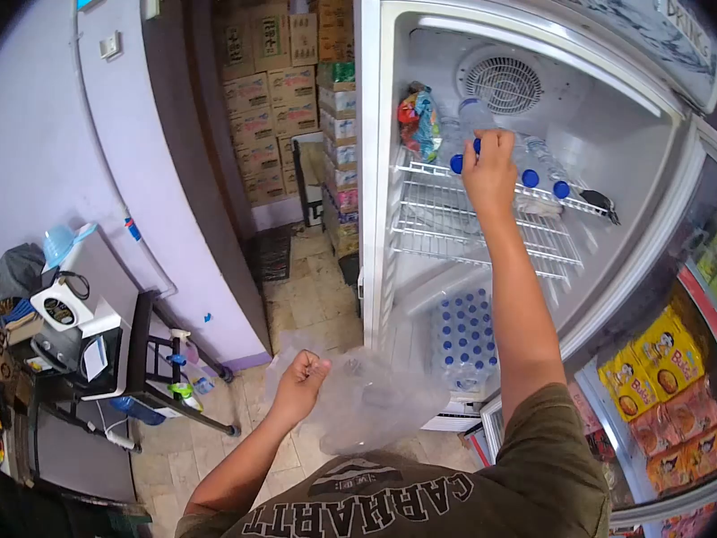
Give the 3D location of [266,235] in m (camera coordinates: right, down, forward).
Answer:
(-0.824, -0.301, 2.380)

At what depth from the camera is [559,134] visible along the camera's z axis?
45.8cm

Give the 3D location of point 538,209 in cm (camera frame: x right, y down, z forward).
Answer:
(47.1, -15.8, 60.2)

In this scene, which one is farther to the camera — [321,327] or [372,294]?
[321,327]

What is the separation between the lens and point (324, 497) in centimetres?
23.4

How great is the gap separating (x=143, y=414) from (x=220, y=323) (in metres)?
0.885

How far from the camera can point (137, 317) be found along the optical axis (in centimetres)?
78.8

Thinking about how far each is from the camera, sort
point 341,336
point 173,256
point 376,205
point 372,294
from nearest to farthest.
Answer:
1. point 376,205
2. point 372,294
3. point 173,256
4. point 341,336

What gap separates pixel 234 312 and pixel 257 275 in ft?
2.641

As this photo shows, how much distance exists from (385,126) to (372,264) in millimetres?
269

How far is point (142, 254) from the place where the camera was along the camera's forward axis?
28.72 inches

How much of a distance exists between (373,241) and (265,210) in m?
2.023

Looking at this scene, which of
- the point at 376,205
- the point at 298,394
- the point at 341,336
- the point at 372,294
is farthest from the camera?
the point at 341,336

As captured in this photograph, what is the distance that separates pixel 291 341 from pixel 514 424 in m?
0.440

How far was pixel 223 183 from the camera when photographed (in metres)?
1.657

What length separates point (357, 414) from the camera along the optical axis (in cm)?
53.1

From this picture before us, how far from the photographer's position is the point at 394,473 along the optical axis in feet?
0.920

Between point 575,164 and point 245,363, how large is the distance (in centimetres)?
167.3

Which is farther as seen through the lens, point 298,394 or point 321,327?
point 321,327

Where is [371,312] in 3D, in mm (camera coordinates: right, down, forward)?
(31, 103, 651)

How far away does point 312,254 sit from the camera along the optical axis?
212.4cm

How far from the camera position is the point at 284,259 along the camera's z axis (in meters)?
2.118
